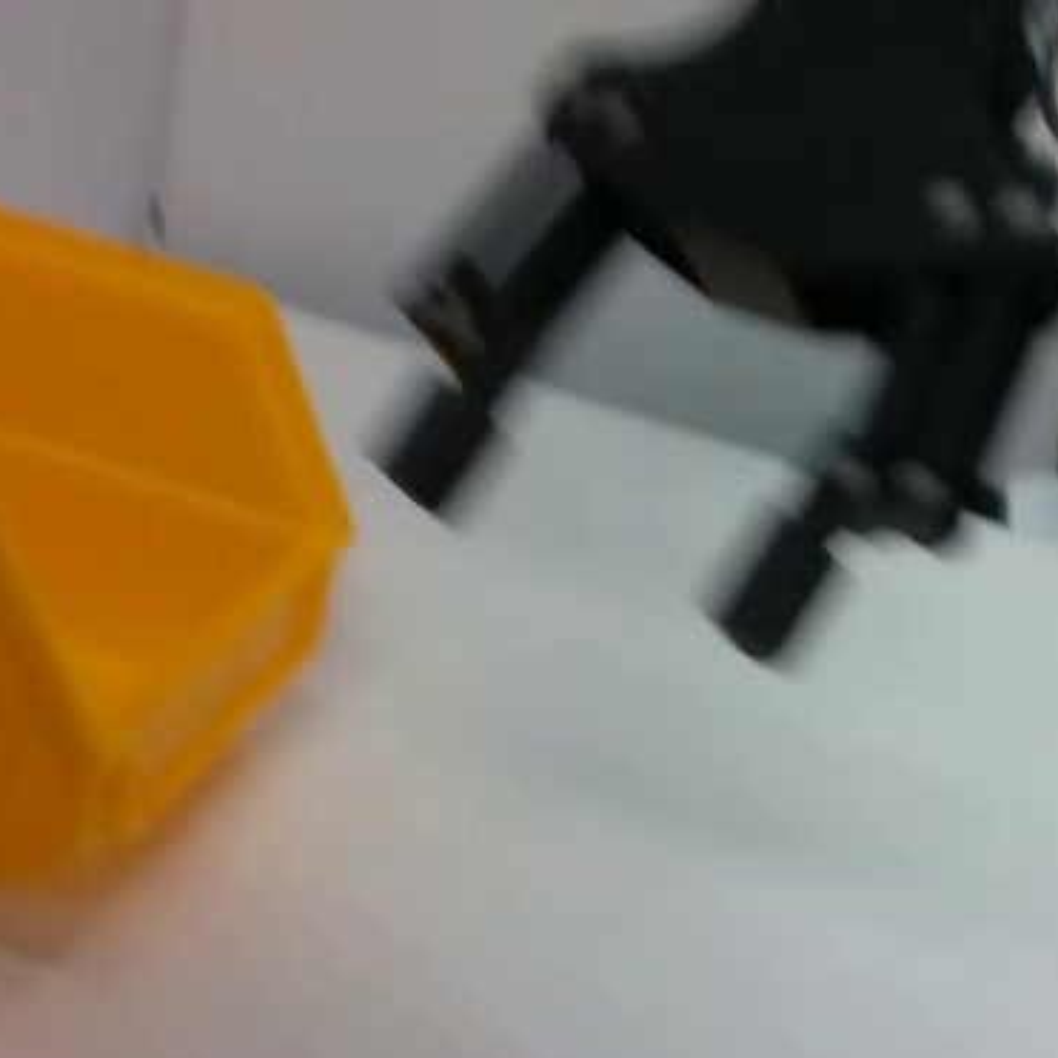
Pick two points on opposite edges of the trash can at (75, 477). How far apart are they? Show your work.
True size ~ 18.2 cm
Edge pixels: (75, 232), (75, 913)
Size in the image = 913 - 232 = 681 px
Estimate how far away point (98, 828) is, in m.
0.385
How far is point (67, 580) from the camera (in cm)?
49.7
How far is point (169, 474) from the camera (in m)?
0.482
